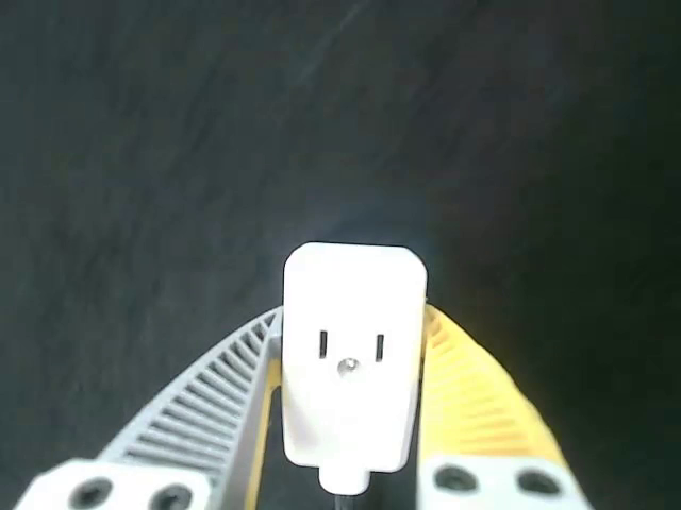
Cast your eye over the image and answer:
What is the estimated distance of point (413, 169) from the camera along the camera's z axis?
115 millimetres

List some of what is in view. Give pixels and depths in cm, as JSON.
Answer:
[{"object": "white rectangular plastic outlet socket", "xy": [353, 373], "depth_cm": 10.5}]

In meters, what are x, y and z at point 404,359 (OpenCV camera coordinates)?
(0.016, 0.024, 0.103)

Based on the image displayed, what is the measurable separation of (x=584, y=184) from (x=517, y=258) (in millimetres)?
22

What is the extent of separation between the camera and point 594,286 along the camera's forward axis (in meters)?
0.12

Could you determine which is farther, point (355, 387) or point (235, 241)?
point (235, 241)

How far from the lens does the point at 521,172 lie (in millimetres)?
112

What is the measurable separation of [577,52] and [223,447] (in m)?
0.11

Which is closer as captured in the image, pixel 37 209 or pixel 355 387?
pixel 355 387

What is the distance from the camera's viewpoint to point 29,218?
13.3 centimetres

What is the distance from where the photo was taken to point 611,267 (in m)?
0.11

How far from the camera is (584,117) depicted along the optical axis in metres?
0.11

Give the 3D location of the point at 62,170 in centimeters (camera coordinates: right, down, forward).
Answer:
(-7.0, -2.1, 12.9)

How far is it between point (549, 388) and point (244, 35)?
114 millimetres

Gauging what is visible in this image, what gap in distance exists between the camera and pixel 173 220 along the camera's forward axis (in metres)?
0.13

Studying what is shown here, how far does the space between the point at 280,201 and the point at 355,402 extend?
0.05 metres

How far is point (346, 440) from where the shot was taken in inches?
4.26
